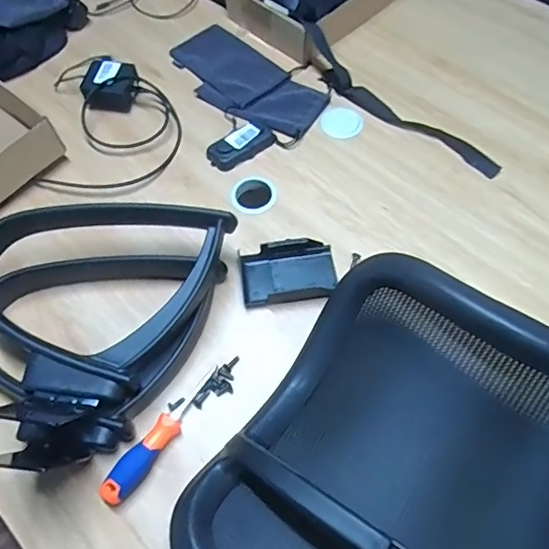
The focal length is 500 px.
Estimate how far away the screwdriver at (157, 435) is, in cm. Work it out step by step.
Opposite edges: (216, 365), (107, 504)
Real size across the view ≈ 20.2 cm
Size in pixels = sqrt((216 - 107)^2 + (504 - 365)^2) = 177 px
Distance = focal length * real size / size in pixels = 500 * 20.2 / 177 = 57.1 cm
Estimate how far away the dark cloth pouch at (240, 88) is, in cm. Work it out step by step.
Opposite edges: (180, 43), (311, 126)
Real size across the view ≈ 26.5 cm
Size in pixels = sqrt((311 - 180)^2 + (126 - 43)^2) = 155 px
Distance = focal length * real size / size in pixels = 500 * 26.5 / 155 = 85.5 cm
